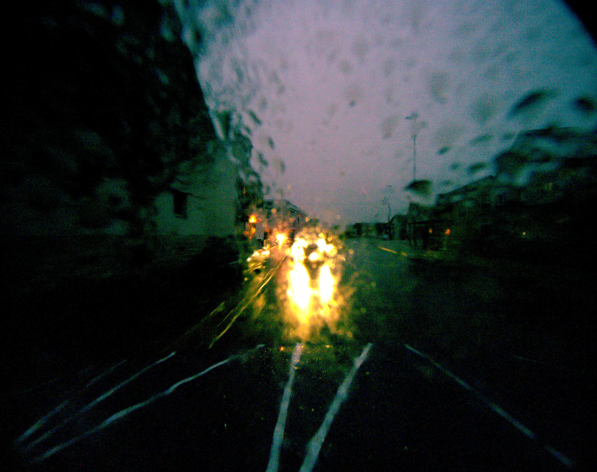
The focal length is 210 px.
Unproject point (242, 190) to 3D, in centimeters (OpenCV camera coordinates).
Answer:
(-505, -416, 1841)

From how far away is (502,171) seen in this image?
26552 millimetres

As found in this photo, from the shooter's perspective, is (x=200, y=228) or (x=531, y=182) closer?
(x=200, y=228)

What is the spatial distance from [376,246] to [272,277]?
1685 cm

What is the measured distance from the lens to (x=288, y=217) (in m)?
66.4

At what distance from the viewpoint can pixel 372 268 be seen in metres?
9.62

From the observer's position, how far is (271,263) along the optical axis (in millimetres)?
12107

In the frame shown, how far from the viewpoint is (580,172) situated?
18677 millimetres

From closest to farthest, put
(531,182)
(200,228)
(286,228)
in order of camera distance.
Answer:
(200,228)
(531,182)
(286,228)

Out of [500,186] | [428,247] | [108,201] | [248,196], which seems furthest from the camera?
[500,186]

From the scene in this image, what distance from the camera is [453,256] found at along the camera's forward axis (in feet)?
31.1

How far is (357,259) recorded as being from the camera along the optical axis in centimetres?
1332

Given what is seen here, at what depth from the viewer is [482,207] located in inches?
1573

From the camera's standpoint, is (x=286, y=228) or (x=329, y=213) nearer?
(x=329, y=213)

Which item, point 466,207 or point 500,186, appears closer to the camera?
point 500,186

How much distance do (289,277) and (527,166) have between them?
30788 mm

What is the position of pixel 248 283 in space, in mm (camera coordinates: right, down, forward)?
(-1772, 1546, 7252)

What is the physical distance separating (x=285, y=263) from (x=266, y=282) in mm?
4689

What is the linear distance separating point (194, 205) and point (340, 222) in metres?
14.5

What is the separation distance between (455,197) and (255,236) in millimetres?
44314

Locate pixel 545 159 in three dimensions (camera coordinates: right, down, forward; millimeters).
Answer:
(24294, -7758, 20689)

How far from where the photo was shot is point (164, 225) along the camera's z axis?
842 cm

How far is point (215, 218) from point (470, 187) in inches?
1986
